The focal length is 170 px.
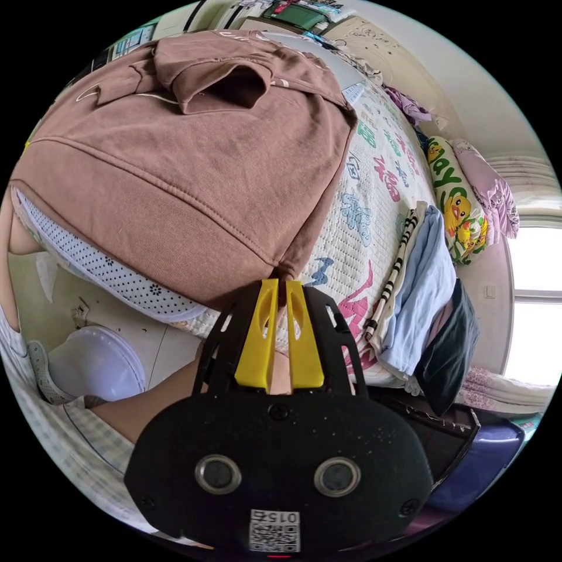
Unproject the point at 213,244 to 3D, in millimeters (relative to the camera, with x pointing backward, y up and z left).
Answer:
(-145, 40, 65)

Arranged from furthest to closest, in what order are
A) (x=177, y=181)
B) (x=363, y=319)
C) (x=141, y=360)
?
(x=141, y=360) → (x=363, y=319) → (x=177, y=181)

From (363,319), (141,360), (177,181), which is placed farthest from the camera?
(141,360)

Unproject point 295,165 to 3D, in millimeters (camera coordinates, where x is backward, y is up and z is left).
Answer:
(-190, 162, -16)

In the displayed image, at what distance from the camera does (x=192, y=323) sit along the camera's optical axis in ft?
0.576

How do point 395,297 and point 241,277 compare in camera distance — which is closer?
point 241,277

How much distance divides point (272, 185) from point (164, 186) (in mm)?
117

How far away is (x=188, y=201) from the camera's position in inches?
4.94

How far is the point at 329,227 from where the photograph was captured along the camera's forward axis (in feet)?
0.795

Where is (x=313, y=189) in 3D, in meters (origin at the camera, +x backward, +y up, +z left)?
(-0.204, 0.132, -0.041)

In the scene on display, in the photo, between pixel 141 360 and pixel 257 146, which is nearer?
pixel 257 146

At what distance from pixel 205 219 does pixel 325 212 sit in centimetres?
16.0

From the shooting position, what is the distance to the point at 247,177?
0.156 metres

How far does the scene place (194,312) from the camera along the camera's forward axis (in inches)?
6.30

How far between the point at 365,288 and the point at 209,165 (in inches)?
11.52

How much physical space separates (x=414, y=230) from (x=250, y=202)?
1.406 ft

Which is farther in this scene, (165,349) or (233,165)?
(165,349)

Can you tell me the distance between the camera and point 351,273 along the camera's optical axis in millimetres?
257

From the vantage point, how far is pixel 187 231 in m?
0.130

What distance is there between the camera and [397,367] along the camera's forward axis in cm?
29.2

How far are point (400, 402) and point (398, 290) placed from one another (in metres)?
0.651

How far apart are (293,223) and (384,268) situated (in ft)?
0.810

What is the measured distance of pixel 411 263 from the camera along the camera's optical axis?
1.087 ft
